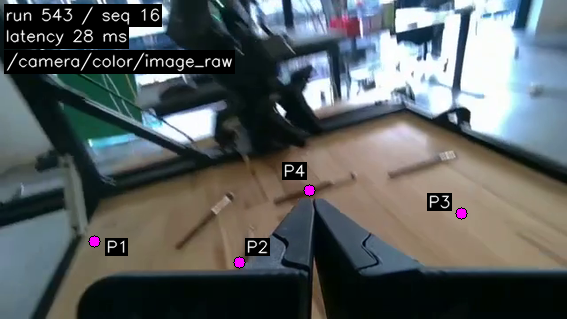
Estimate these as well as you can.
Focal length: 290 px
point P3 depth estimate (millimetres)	401
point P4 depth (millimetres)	502
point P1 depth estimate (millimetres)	470
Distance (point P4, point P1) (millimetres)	369
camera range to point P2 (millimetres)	387
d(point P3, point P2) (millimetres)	316
